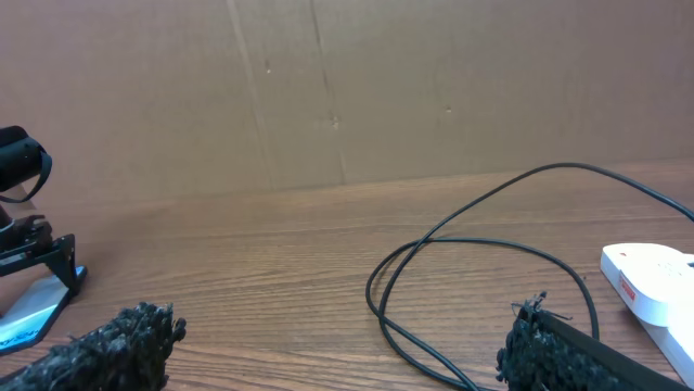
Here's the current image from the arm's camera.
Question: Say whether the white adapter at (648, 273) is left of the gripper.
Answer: No

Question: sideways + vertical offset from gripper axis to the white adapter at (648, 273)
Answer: 9.5 in right; 3.9 in down

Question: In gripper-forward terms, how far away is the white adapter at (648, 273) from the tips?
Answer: Roughly 6.1 in

